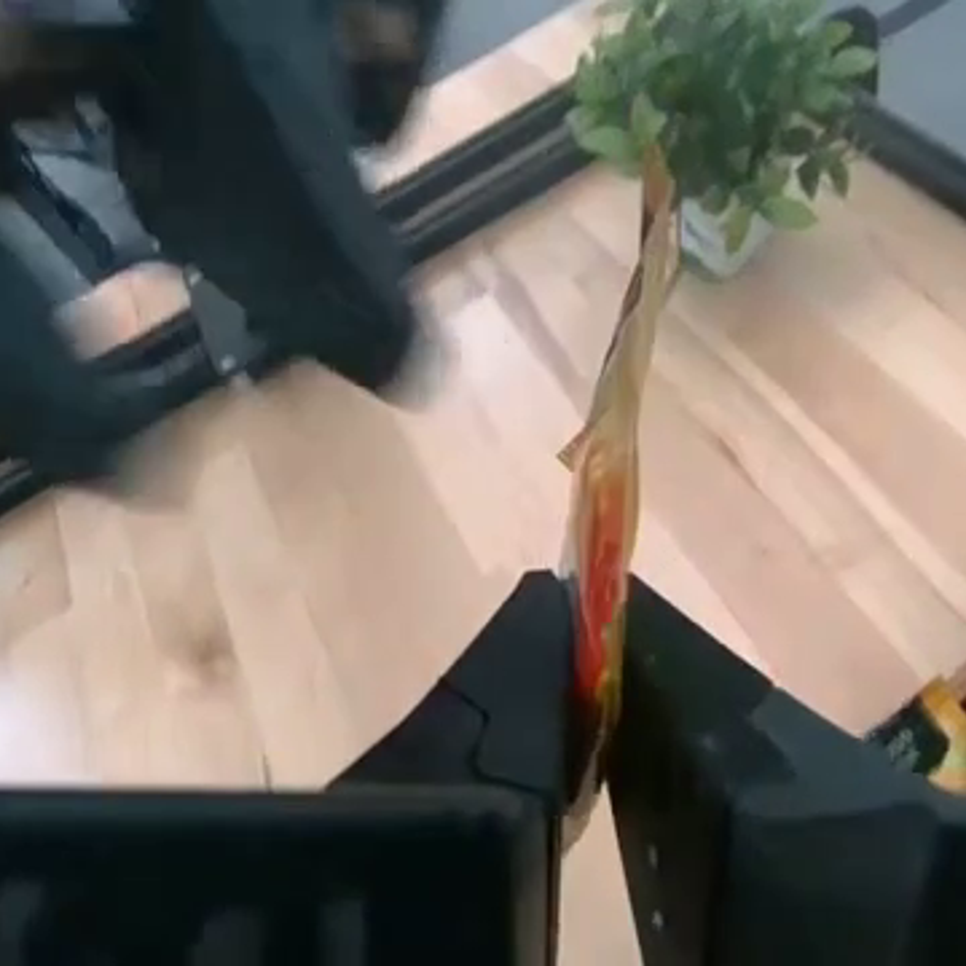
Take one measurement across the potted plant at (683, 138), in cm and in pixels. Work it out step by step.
Actual span ~ 14.0 cm
Edges: (575, 138), (849, 138)
Span in pixels = 849 - 575 = 274 px
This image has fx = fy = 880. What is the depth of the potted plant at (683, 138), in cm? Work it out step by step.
Distance from the camera = focal length * actual span / span in pixels = 880 * 14.0 / 274 = 45.0 cm
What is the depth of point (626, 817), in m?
0.09
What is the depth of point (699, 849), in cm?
6.9
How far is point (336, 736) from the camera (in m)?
0.44
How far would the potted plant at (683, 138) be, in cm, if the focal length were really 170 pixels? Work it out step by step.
Distance from the camera = focal length * actual span / span in pixels = 170 * 14.0 / 274 = 8.7 cm
